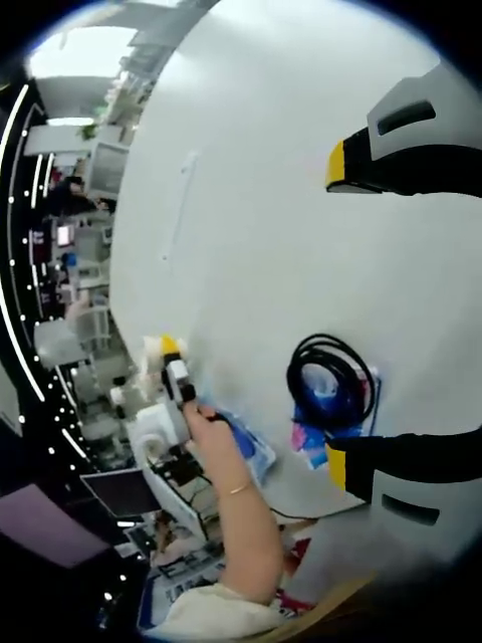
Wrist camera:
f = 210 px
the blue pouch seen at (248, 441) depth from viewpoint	317 millimetres.
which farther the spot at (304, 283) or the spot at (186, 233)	The spot at (186, 233).
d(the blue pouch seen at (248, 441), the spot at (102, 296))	3094 millimetres.
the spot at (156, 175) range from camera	429 millimetres.
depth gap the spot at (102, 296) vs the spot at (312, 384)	2426 millimetres.
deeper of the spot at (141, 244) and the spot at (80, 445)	The spot at (80, 445).
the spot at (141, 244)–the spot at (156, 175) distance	200 millimetres.
